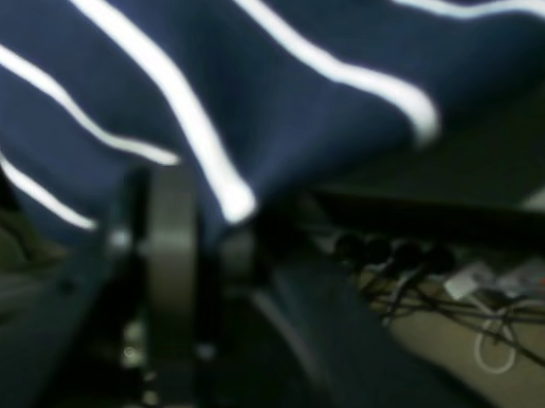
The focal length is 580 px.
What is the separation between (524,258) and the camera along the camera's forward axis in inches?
30.64

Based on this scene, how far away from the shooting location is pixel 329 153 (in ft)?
0.34

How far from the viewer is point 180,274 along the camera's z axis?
93 millimetres

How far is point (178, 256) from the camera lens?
3.66 inches

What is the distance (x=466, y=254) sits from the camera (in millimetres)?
799

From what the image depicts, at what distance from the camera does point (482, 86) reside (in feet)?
0.36

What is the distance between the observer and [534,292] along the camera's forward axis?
78.2 cm
